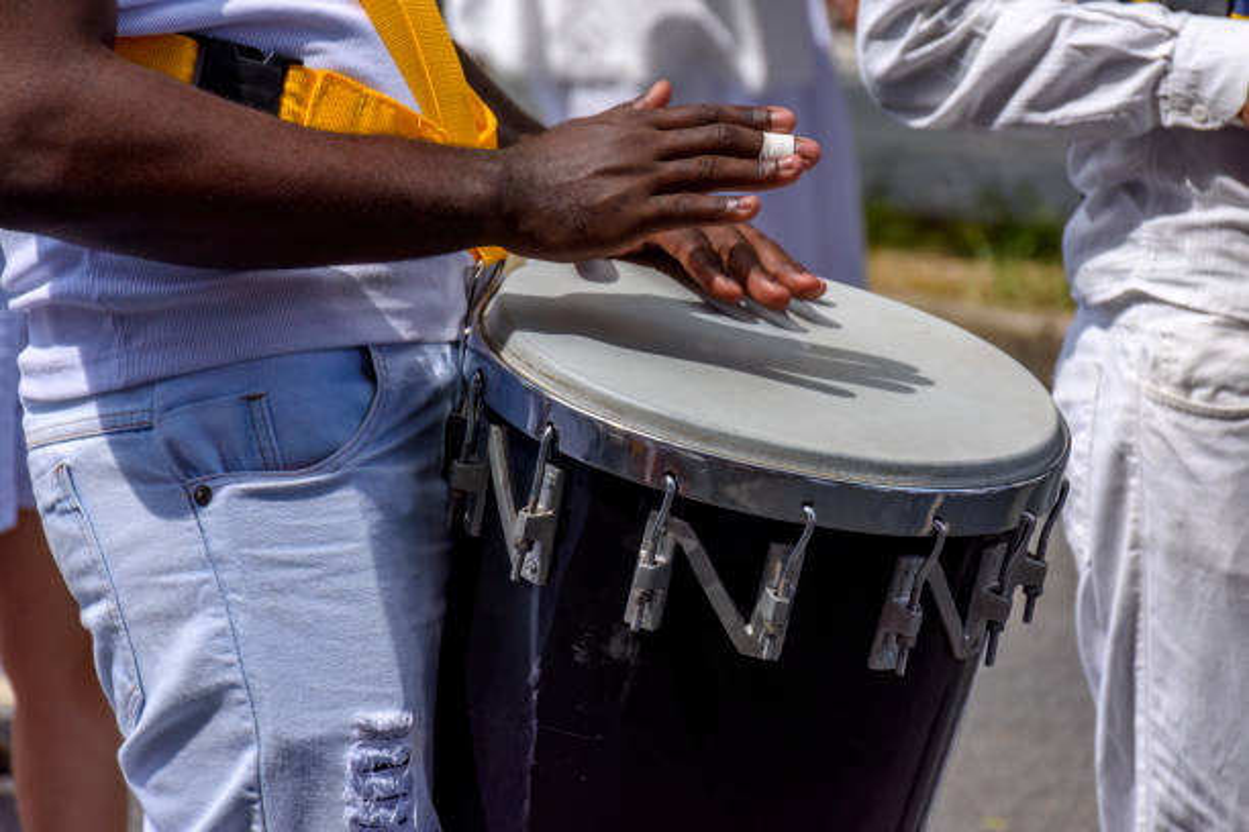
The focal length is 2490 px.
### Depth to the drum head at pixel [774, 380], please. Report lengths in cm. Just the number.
149

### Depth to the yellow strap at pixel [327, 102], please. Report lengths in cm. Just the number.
144

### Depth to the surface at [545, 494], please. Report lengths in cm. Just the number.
143

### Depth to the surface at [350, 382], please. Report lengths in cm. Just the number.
149

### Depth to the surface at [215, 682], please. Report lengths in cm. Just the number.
144

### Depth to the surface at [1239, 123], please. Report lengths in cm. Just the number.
169

